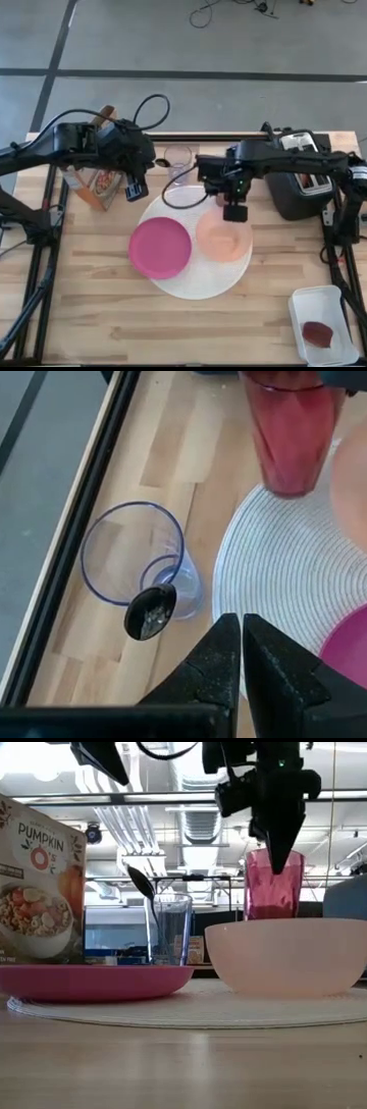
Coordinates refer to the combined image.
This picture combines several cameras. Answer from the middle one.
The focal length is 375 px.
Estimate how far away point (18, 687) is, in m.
0.423
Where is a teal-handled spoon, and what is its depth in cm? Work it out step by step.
Location: (150, 611)
Edge pixels: (128, 633), (174, 587)
Apparent size = √((174 − 128)² + (633 − 587)²) = 65 px
Real size ≈ 4.4 cm
Distance = focal length × real size / apparent size = 375 × 4.4 / 65 = 25.4 cm
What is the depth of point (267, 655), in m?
0.077
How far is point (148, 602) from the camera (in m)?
0.260
